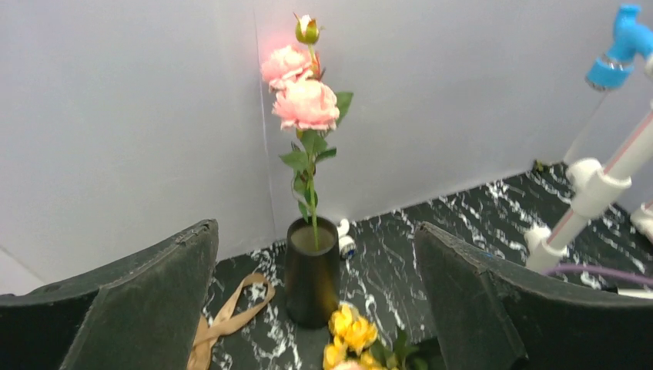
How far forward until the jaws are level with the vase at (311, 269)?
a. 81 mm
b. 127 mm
b. 127 mm
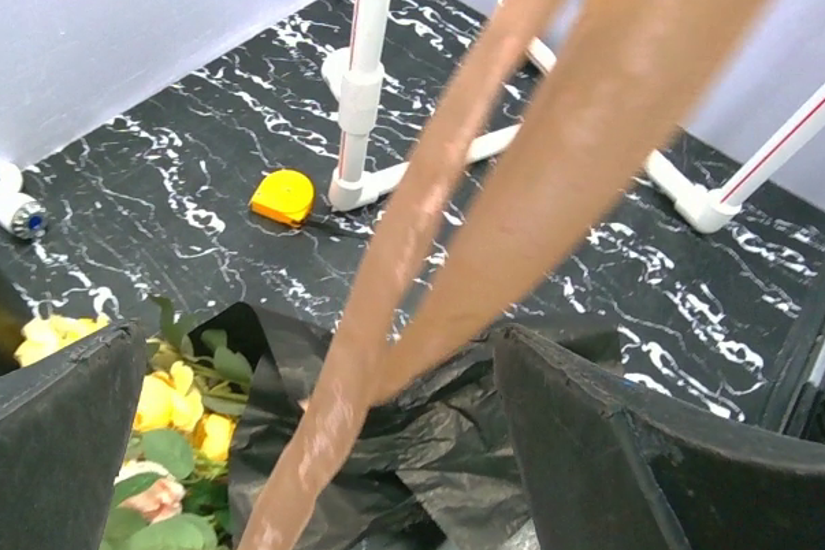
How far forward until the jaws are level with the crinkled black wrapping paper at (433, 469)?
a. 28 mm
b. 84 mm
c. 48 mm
b. 84 mm
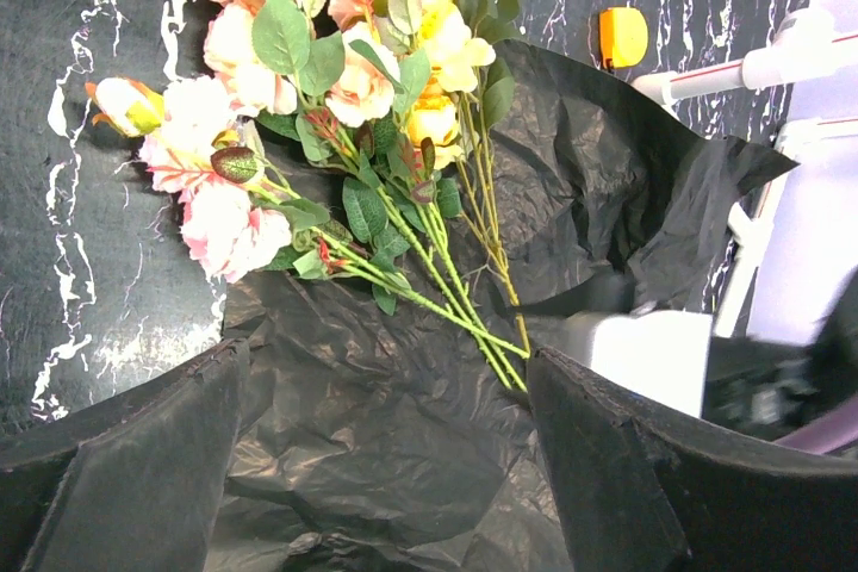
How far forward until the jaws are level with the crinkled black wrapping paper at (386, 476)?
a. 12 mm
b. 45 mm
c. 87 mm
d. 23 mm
c. 87 mm
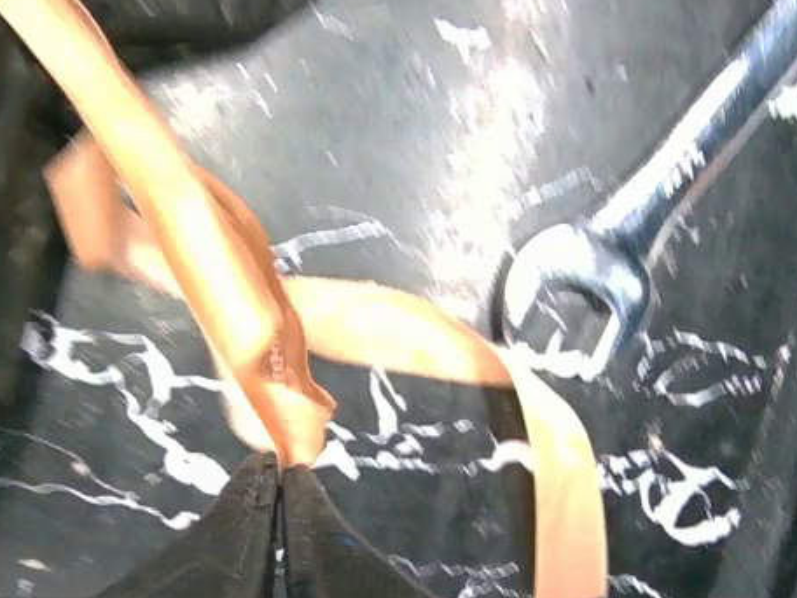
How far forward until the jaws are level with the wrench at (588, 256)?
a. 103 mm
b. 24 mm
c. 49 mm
a. 103 mm
